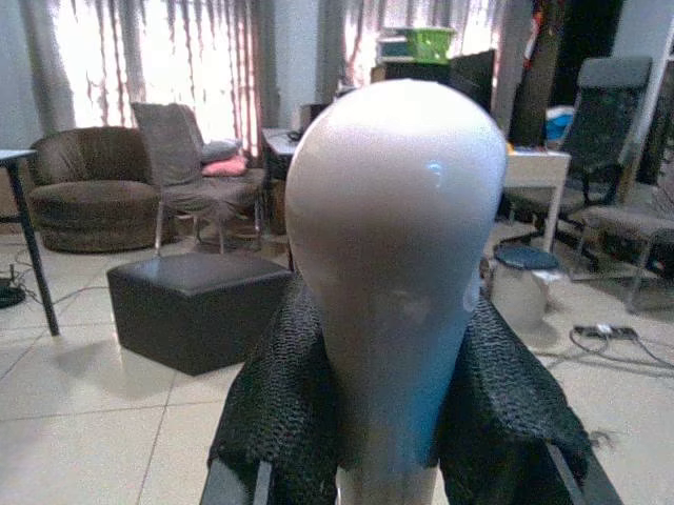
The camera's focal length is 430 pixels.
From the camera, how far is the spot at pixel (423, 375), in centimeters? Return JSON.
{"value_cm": 5.8}
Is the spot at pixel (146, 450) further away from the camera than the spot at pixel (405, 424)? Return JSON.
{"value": true}
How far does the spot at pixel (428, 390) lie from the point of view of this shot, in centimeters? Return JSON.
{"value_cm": 6.1}
